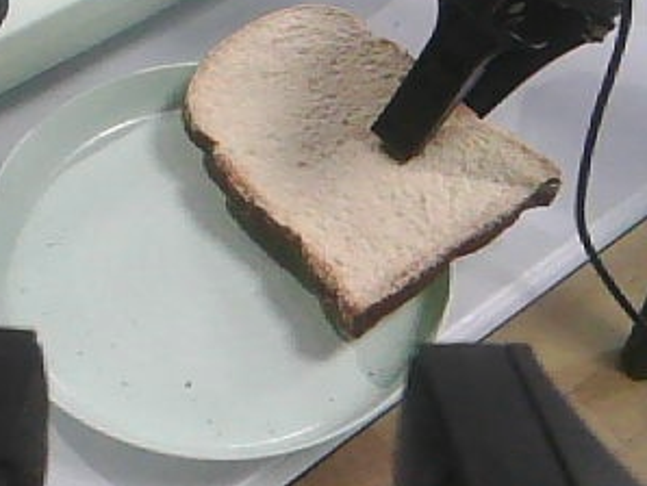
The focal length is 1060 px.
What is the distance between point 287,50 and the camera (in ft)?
1.493

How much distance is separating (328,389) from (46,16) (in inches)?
7.28

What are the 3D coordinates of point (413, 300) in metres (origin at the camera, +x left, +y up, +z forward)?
(-0.035, -0.022, 0.420)

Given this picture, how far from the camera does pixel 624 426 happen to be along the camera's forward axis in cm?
134.6

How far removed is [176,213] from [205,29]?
11.6 cm

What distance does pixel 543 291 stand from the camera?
0.447 metres

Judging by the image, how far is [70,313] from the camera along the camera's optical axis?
40.0 centimetres

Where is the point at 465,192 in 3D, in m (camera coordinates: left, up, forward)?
(-0.055, 0.020, 0.417)

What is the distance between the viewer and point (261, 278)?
0.420 m

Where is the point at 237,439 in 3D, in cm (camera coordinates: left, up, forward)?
(3.0, -6.9, 38.0)

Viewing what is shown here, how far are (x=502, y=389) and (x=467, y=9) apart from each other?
0.946 feet

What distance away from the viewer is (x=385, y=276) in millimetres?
395

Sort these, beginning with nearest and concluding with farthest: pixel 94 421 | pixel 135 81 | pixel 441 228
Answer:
1. pixel 94 421
2. pixel 441 228
3. pixel 135 81

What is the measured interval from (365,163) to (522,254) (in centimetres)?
7.9

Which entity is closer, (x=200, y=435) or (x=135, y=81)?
(x=200, y=435)

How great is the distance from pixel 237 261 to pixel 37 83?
13.1cm

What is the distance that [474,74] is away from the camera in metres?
0.402

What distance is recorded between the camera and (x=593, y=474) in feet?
0.308

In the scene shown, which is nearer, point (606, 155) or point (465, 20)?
point (465, 20)

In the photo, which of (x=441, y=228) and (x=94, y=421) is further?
(x=441, y=228)

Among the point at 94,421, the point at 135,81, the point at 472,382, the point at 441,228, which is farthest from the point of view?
the point at 135,81

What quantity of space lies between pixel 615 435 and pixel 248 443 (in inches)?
40.94

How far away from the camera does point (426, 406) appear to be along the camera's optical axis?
0.353ft
